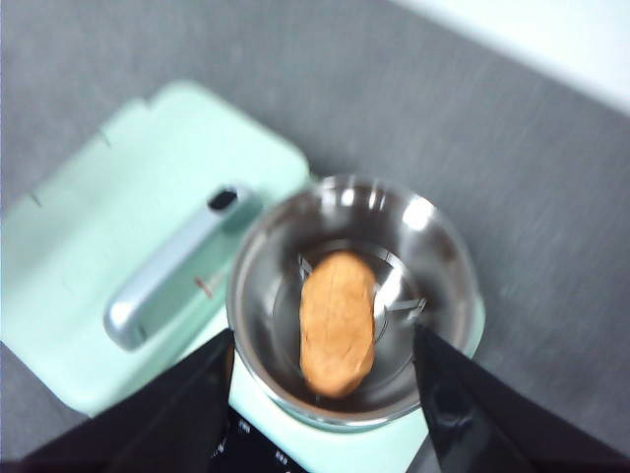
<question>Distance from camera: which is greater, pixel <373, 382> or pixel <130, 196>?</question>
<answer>Pixel <130, 196>.</answer>
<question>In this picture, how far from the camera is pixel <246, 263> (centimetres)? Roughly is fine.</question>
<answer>28 cm.</answer>
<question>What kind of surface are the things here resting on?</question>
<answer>They are resting on a plain dark grey surface.</answer>
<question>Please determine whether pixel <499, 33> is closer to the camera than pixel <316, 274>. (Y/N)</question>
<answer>N.</answer>
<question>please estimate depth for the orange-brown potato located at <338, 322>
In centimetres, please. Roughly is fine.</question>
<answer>27 cm.</answer>
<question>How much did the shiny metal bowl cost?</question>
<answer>I can't tell its price from the photo.</answer>
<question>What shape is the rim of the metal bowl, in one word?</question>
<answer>Round</answer>
